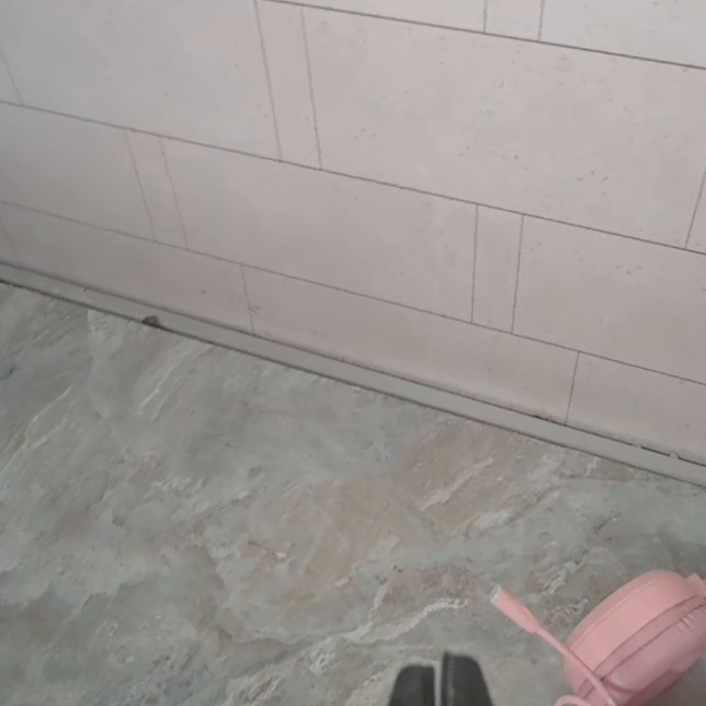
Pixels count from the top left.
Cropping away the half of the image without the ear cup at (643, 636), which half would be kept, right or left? Right
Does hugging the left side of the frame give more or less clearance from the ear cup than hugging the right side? More
